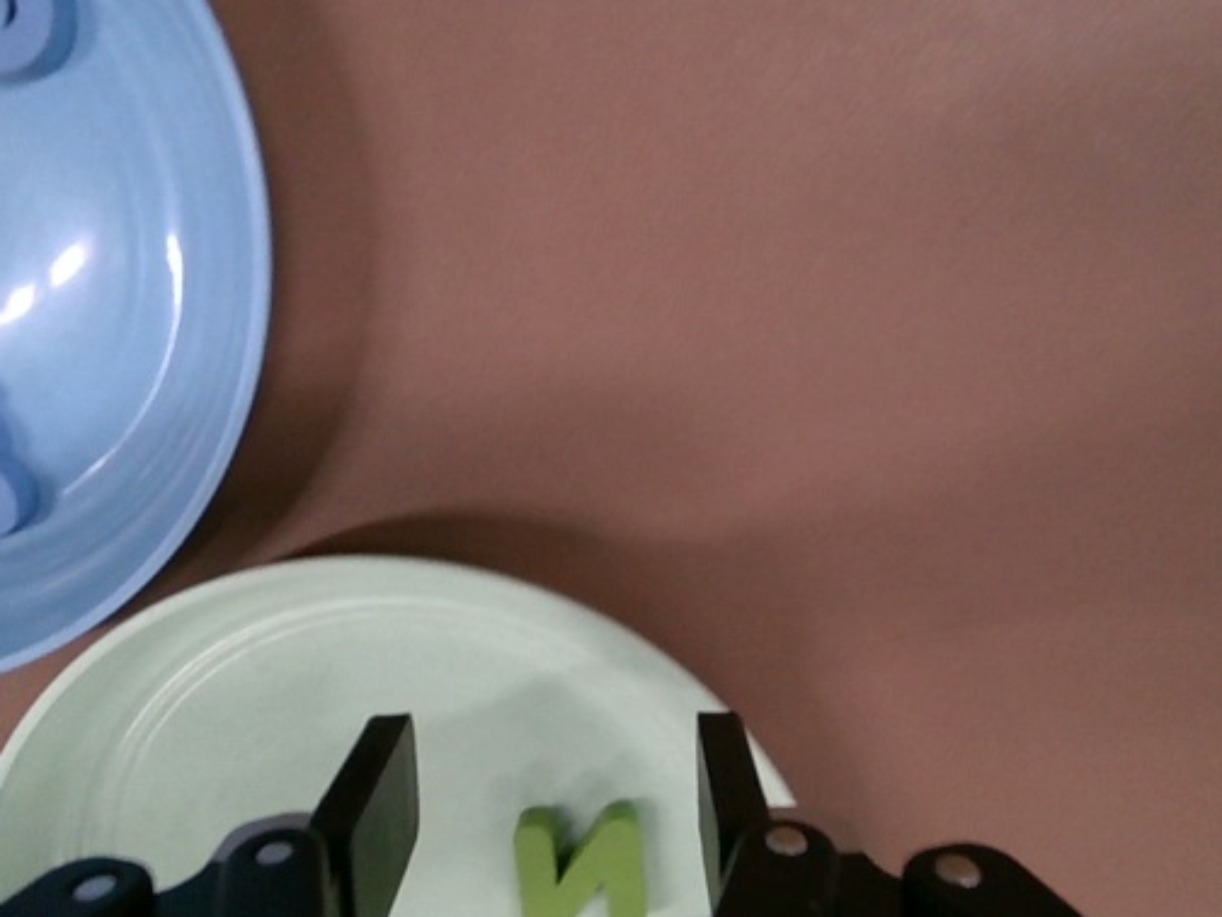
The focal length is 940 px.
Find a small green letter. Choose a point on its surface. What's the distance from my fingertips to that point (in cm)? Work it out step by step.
Where the fingertips would meet: pixel (554, 755), depth ≈ 16.4 cm
Small green letter: pixel (607, 859), depth ≈ 21.8 cm
Ahead = object depth − fingertip depth = 21.8 − 16.4 = 5.4 cm
Right of the fingertips ≈ 0.9 cm
Down from the fingertips ≈ 4.4 cm
Total distance = √(ahead² + right² + down²) = √(5.4² + 0.9² + 4.4²) = 7.0 cm
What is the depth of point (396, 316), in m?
0.209
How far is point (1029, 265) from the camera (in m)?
0.200
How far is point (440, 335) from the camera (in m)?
0.210
